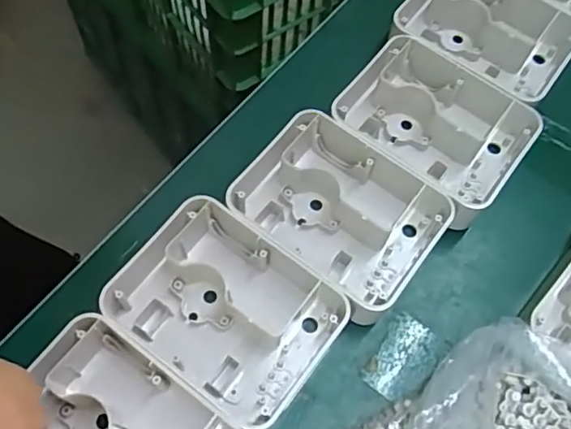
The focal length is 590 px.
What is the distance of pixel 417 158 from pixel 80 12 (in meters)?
0.959

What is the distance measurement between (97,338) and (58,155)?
3.547 ft

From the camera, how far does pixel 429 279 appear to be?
1.346 feet

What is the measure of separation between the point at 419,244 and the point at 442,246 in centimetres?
2.4

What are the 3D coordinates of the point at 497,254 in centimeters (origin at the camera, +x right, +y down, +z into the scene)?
(15.0, 2.8, 42.0)

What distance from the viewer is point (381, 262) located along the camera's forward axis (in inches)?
16.01

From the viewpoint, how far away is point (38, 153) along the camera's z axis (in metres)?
1.337

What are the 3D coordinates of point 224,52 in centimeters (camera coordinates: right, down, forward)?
(-7.0, -18.5, 68.0)

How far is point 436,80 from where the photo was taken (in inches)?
17.92

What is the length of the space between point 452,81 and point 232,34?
0.290 metres

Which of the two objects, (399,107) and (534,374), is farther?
(399,107)

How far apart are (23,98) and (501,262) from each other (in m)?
1.212

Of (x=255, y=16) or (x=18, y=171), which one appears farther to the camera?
(x=18, y=171)

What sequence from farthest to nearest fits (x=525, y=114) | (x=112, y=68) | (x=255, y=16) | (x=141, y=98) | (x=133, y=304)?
(x=112, y=68)
(x=141, y=98)
(x=255, y=16)
(x=525, y=114)
(x=133, y=304)

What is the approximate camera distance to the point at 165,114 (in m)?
1.034

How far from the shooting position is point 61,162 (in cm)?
134.9

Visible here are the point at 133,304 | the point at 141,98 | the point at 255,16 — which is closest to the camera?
the point at 133,304

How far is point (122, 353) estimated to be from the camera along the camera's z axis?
1.217ft

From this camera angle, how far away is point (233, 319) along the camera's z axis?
38.4cm

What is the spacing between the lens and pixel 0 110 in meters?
1.311

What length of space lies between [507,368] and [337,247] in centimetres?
13.3

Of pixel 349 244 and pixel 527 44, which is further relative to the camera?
pixel 527 44

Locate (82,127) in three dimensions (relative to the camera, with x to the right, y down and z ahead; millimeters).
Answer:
(-469, -199, 1372)
